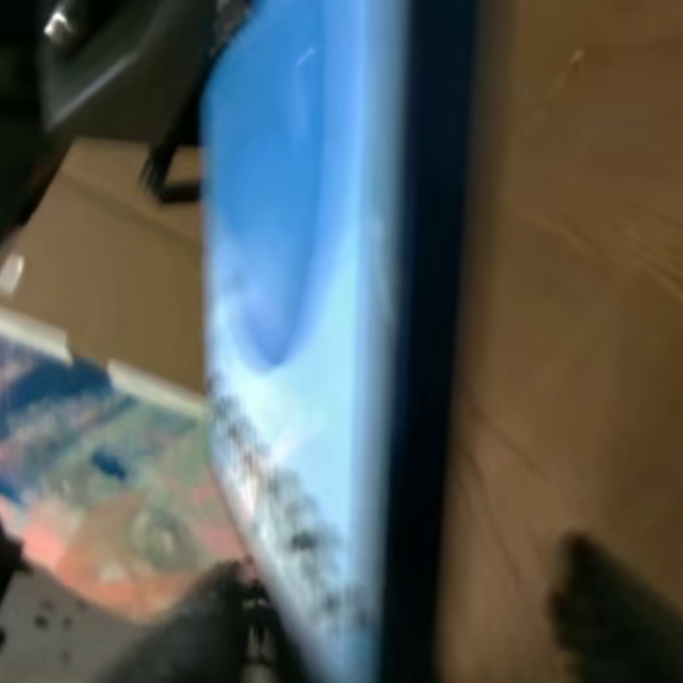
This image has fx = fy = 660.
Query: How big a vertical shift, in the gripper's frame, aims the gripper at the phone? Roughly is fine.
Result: 3 centimetres up
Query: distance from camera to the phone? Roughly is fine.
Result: 7 centimetres
